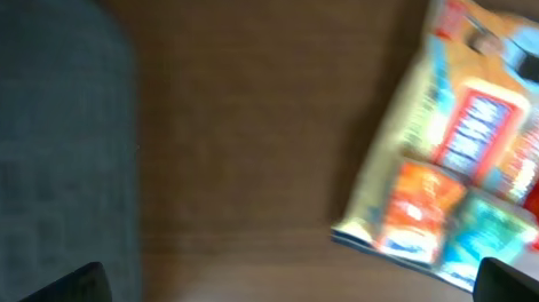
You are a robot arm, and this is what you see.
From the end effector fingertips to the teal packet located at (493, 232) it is 22.9 centimetres.
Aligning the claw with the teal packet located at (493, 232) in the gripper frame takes 14.6 centimetres right and 10.1 centimetres down.
